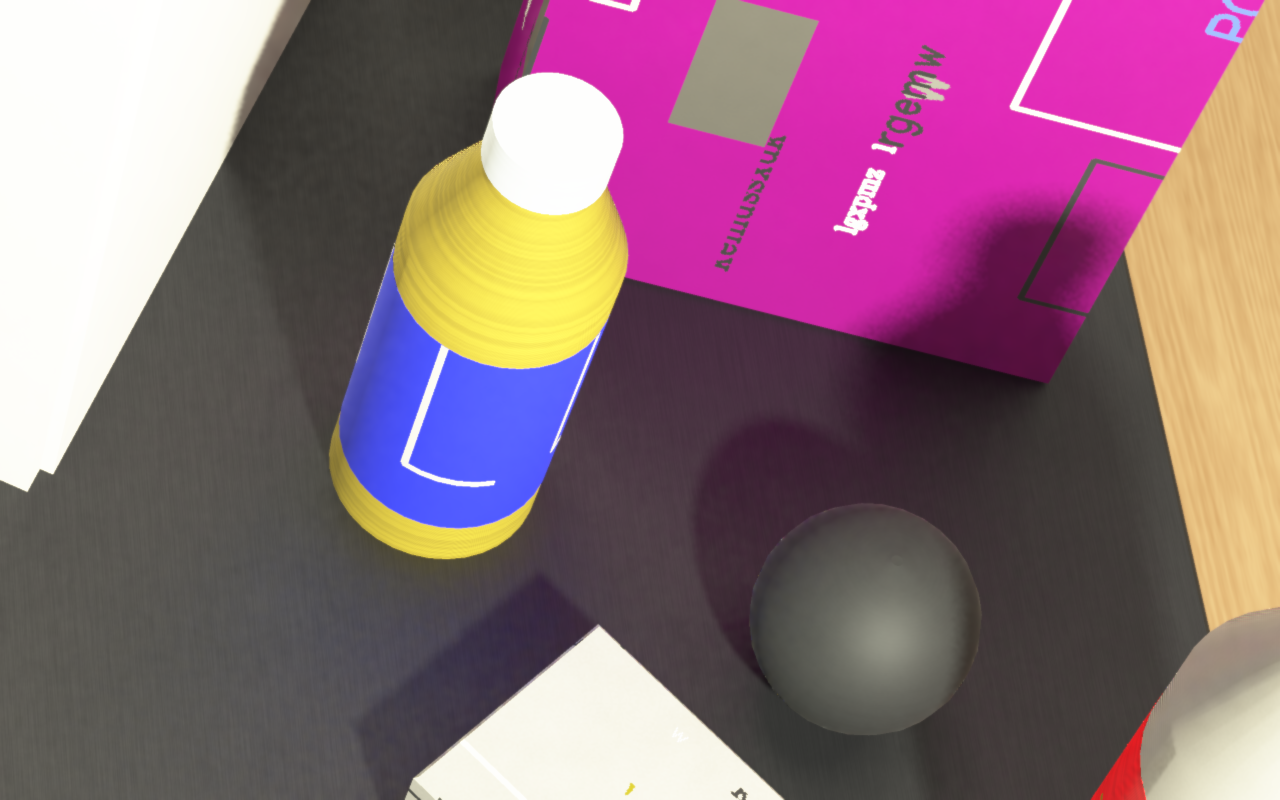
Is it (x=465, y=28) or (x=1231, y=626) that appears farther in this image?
(x=465, y=28)

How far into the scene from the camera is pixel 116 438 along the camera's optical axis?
3.607ft

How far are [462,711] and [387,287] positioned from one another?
0.110 metres

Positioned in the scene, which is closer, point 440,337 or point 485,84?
point 440,337

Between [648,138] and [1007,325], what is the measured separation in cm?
11.3

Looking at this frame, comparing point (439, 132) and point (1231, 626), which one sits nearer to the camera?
point (1231, 626)

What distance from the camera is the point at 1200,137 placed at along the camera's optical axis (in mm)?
2254

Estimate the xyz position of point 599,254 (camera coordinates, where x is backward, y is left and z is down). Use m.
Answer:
(-1.019, 0.009, -0.033)

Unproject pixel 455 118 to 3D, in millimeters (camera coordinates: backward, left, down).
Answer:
(-1177, 49, -75)

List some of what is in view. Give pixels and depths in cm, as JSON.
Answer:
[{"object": "ball", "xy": [865, 619], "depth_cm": 105.9}]

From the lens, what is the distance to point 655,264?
1155 millimetres

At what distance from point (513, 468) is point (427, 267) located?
73mm

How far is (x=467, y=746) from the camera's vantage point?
1.041 meters

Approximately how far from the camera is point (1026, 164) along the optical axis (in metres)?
1.100

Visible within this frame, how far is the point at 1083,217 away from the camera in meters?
1.114

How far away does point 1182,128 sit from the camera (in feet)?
3.546

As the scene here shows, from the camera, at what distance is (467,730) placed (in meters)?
1.078
